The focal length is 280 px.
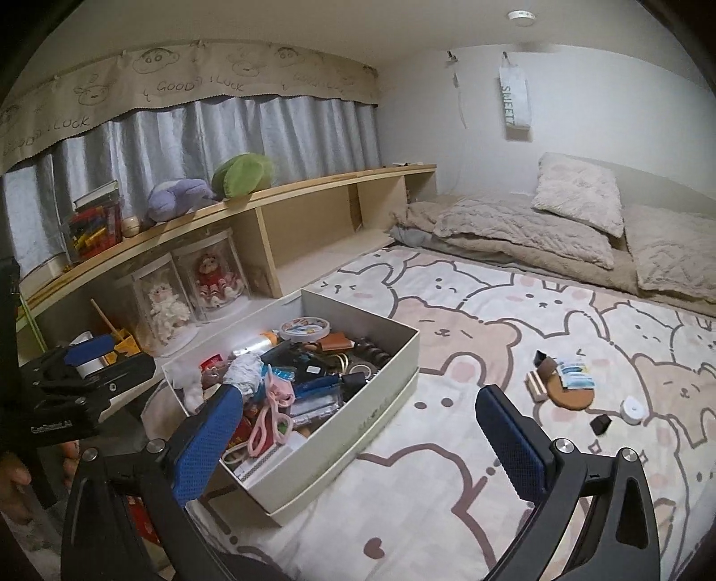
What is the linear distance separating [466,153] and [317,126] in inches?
28.13

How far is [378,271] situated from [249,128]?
71.1 centimetres

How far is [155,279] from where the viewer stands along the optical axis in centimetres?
51.6

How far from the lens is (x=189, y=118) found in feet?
1.985

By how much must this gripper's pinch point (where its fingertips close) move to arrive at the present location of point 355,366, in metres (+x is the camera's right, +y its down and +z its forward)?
(-0.009, 0.045, 0.250)

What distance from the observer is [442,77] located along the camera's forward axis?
37.86 inches

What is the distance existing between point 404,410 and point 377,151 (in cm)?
138.7

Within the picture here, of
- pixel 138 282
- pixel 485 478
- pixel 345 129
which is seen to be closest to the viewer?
pixel 485 478

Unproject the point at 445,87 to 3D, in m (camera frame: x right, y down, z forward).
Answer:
(0.413, -1.079, 0.988)

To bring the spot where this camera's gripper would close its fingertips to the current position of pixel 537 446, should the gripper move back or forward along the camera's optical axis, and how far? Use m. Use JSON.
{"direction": "back", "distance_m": 0.064}

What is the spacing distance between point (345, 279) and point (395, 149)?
0.984m

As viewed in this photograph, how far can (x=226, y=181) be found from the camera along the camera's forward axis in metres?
0.501

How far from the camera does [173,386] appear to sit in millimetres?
316

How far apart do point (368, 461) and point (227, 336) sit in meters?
0.296

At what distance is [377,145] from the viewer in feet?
4.449

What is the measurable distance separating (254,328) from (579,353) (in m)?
0.640

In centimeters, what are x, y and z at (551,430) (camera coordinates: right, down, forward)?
(28.4, 18.2, 30.9)

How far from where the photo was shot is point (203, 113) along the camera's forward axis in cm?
62.7

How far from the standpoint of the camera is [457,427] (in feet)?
1.180

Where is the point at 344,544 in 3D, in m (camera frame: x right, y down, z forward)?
(-0.018, 0.262, 0.223)

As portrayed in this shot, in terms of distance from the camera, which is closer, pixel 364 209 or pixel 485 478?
pixel 485 478

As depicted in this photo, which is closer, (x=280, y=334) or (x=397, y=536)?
(x=397, y=536)

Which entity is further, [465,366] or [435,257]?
[435,257]

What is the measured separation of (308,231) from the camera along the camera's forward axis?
3.456 feet

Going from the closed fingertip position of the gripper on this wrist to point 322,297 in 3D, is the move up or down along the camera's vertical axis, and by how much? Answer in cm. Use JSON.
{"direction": "up", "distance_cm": 5.5}

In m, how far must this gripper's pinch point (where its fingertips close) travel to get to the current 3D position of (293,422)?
0.200

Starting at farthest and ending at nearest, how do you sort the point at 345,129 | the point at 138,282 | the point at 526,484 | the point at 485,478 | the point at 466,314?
1. the point at 345,129
2. the point at 466,314
3. the point at 138,282
4. the point at 485,478
5. the point at 526,484
